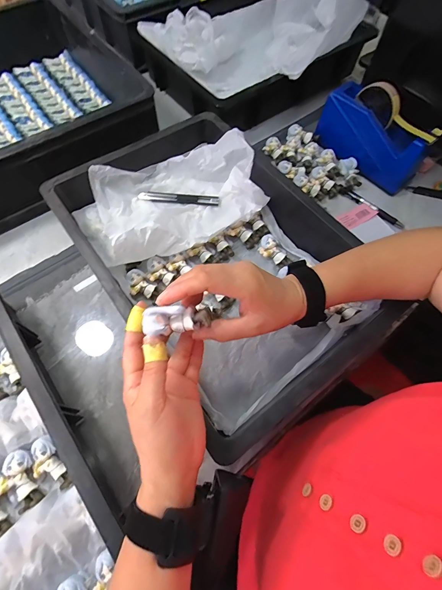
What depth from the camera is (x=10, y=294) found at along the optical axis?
0.446 metres

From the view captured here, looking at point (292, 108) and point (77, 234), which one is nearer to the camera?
point (77, 234)

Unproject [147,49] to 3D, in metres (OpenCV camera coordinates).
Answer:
(-0.153, -0.508, 0.610)

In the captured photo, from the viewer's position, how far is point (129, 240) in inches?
15.63

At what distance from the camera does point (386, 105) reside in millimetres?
469

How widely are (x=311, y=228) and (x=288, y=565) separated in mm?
402

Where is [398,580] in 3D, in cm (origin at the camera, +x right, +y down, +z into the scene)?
(10.7, 17.2, 17.8)

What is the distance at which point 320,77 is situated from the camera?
58.0cm

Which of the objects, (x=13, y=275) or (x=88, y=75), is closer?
(x=13, y=275)

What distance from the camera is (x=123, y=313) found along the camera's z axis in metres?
0.347

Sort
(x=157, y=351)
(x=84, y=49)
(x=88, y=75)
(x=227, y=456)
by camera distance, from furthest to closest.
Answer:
(x=88, y=75) → (x=84, y=49) → (x=227, y=456) → (x=157, y=351)

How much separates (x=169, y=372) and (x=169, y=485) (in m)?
0.090

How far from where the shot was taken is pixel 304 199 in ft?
1.392

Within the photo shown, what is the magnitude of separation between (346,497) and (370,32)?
29.33 inches

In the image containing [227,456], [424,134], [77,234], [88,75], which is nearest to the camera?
[227,456]

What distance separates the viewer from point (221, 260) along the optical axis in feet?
1.561

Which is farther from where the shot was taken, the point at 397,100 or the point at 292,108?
the point at 292,108

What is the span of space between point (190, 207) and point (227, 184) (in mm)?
71

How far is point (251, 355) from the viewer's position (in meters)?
0.413

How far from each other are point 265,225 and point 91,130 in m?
0.316

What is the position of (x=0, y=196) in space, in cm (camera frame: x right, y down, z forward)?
(-35.0, -15.7, 46.7)

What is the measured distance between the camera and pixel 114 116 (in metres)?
0.471

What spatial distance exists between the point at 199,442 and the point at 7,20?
841 millimetres
